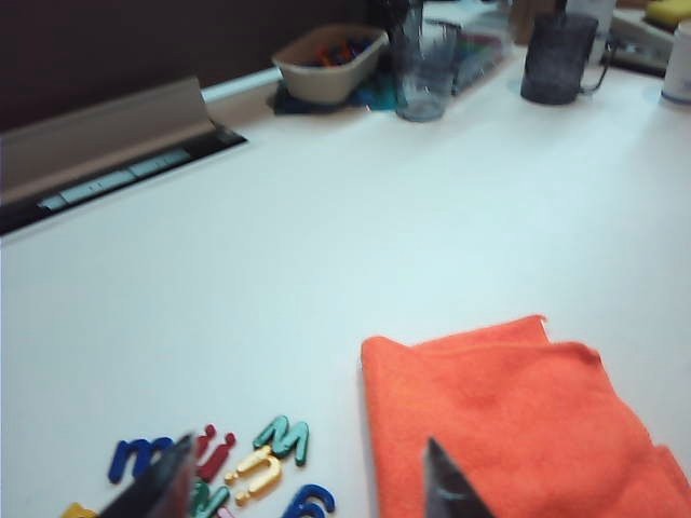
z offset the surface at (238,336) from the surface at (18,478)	76 millimetres
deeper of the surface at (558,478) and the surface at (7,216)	the surface at (7,216)
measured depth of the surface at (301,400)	305 millimetres
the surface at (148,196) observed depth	489 millimetres
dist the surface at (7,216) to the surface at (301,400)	364 millimetres
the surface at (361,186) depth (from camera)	496 millimetres
